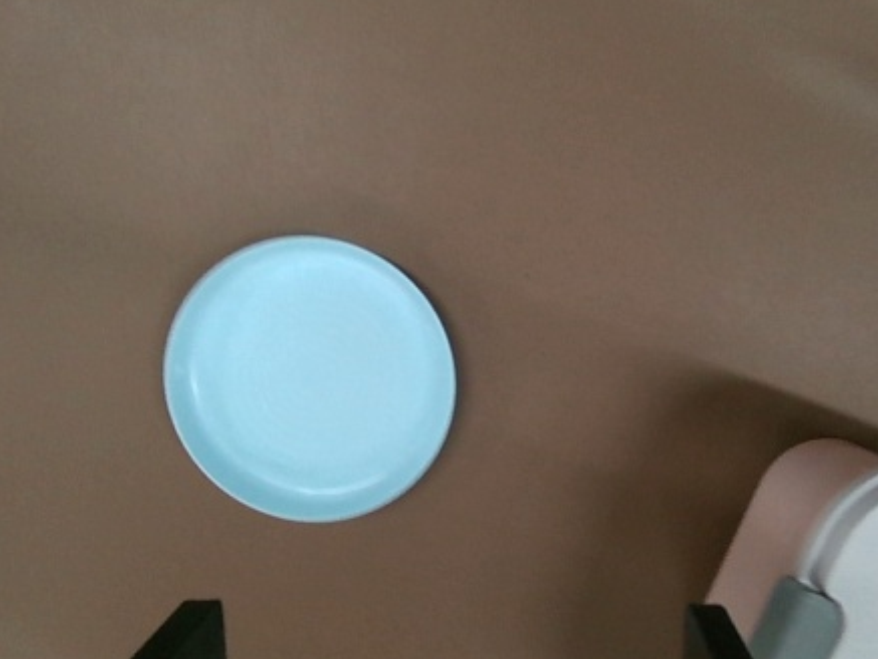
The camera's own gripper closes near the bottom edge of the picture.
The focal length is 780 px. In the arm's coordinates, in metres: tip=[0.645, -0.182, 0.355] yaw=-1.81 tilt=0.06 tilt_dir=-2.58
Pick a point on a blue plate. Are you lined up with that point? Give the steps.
Blue plate: pixel (310, 368)
Where the gripper would land: (464, 376)
Error right in the picture ≈ -0.101 m
Error up in the picture ≈ 0.008 m
Picture right, in the arm's axes = (cos(yaw), sin(yaw)) = (cos(-1.81), sin(-1.81)) = (-0.237, -0.972)
Picture up, in the arm's axes = (-sin(yaw), cos(yaw)) = (0.972, -0.237)
Move = error right · picture right + error up · picture up = -0.101 · (-0.237, -0.972) + 0.008 · (0.972, -0.237) = (0.032, 0.096) m
New position = tip + move = (0.645, -0.182) + (0.032, 0.096) = (0.677, -0.086) m
Length of the move = √(0.032² + 0.096²) = 0.101 m
Lined up (within 0.02 m)? 0.101 ≥ 0.02, so no
